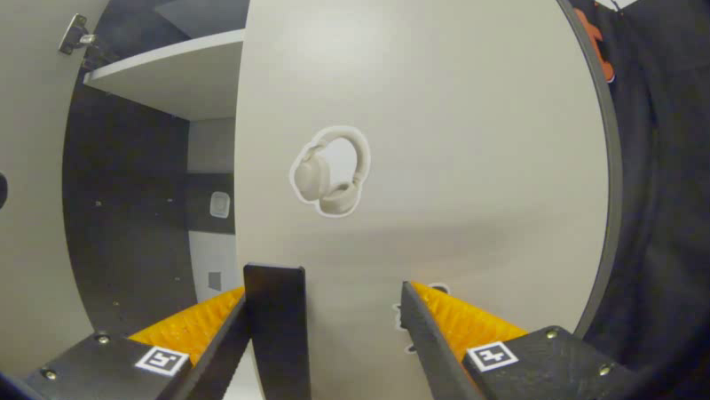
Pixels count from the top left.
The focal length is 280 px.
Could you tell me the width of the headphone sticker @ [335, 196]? The headphone sticker @ [335, 196] is roughly 3.8 cm across.
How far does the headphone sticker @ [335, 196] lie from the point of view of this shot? The z-distance from the camera to the headphone sticker @ [335, 196] is 14.6 cm.
